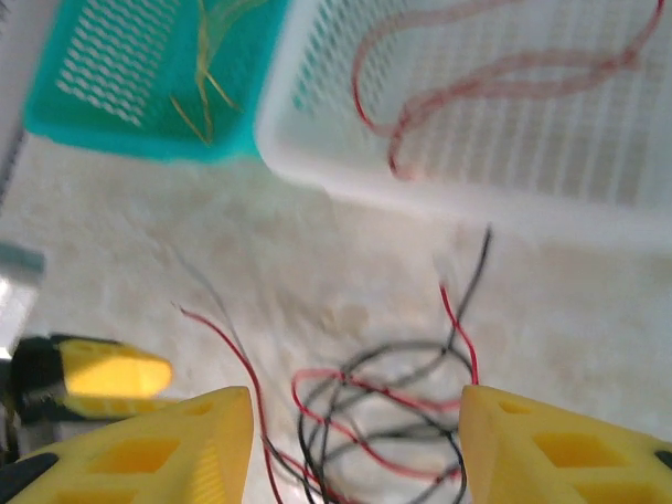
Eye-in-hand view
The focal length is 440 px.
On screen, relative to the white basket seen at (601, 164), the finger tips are lower.
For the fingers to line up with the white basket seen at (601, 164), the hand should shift 15.9cm right.
